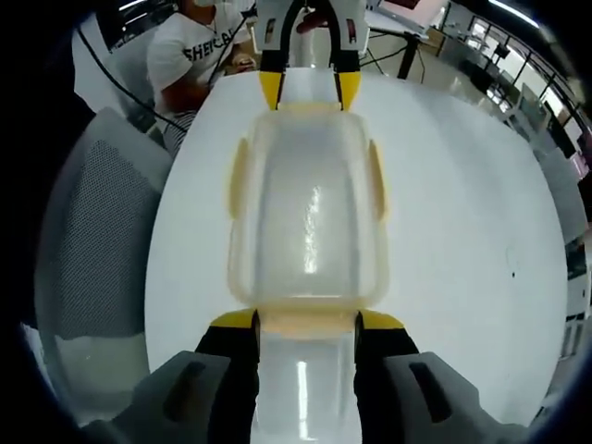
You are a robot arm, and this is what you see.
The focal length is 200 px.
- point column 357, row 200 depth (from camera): 20 centimetres.
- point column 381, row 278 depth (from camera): 20 centimetres.
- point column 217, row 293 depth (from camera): 20 centimetres.
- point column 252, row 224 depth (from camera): 20 centimetres.
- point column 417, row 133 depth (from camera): 28 centimetres.
